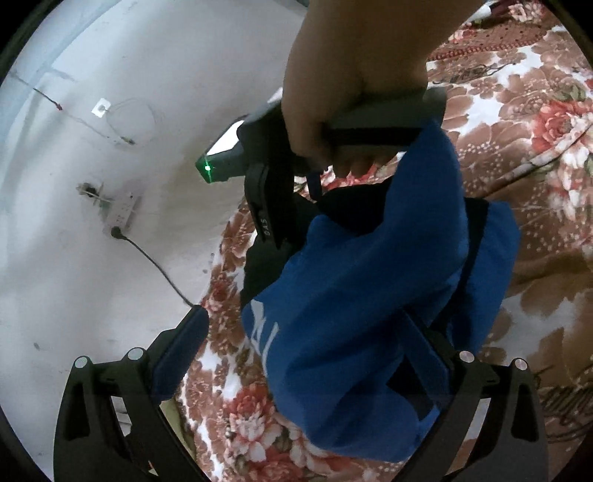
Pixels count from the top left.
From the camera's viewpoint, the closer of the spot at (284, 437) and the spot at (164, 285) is the spot at (284, 437).
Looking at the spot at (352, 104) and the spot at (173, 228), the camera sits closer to the spot at (352, 104).
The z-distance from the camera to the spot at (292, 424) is 27.0 centimeters.
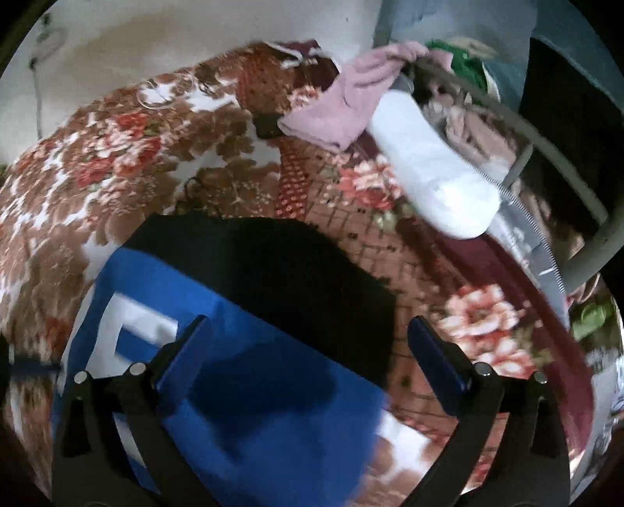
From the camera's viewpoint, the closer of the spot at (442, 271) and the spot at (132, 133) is the spot at (442, 271).
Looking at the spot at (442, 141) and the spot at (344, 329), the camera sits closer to the spot at (344, 329).
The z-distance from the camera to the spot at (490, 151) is 32.9 centimeters.
